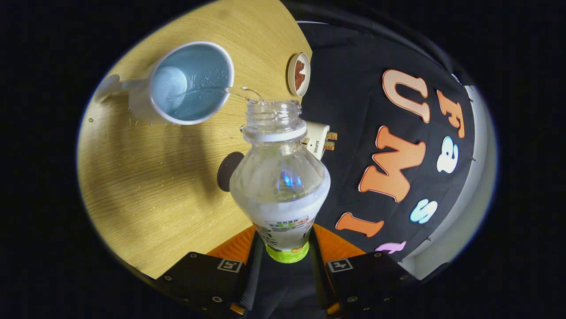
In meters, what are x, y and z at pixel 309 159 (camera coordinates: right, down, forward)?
(0.012, -0.004, 0.081)

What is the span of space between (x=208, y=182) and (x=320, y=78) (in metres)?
0.68

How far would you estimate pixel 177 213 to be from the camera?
0.653 ft

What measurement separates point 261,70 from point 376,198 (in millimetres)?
745

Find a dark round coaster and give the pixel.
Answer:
(226, 170)

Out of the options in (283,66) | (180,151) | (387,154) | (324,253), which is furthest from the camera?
(387,154)

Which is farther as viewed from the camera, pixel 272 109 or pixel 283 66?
pixel 283 66

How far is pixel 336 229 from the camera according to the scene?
0.69m

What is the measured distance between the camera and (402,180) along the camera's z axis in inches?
20.89

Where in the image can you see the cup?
[190,84]

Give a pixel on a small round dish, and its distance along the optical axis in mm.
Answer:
[298,73], 433 mm

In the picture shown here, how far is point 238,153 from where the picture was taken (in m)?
0.33

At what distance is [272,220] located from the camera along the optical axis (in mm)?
74

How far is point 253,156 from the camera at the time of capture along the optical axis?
0.08 meters

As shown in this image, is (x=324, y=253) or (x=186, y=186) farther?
(x=186, y=186)

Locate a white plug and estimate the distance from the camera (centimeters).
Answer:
(319,139), 38.0 centimeters

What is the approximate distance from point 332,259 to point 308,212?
0.05m

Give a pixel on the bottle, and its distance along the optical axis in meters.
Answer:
(281, 186), 0.073 meters

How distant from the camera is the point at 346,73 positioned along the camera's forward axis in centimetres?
51.8

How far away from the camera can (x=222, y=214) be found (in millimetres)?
339

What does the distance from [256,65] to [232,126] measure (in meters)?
0.18

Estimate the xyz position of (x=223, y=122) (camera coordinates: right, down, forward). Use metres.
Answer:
(-0.129, -0.098, 0.258)

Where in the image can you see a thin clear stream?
(241, 91)
